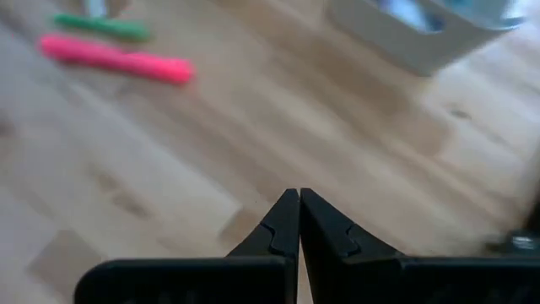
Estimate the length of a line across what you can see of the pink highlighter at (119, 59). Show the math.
True span ≈ 13.1 cm
Opposite edges: (39, 43), (193, 74)
Span in pixels = √((193 − 39)² + (74 − 43)²) = 157 px
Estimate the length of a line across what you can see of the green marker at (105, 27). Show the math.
True span ≈ 8.5 cm
Opposite edges: (54, 21), (149, 33)
Span in pixels = √((149 − 54)² + (33 − 21)²) = 96 px
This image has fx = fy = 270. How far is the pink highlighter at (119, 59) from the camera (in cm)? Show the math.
Depth = focal length × true span / span in pixels = 270 × 13.1 / 157 = 22.5 cm
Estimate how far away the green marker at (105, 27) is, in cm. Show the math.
Depth = focal length × true span / span in pixels = 270 × 8.5 / 96 = 23.9 cm
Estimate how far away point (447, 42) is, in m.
0.197
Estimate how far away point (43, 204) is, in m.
0.211
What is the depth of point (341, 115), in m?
0.241
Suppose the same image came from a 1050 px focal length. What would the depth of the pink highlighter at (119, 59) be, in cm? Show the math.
Depth = focal length × true span / span in pixels = 1050 × 13.1 / 157 = 87.6 cm
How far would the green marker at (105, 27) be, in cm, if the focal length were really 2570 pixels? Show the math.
Depth = focal length × true span / span in pixels = 2570 × 8.5 / 96 = 227.6 cm
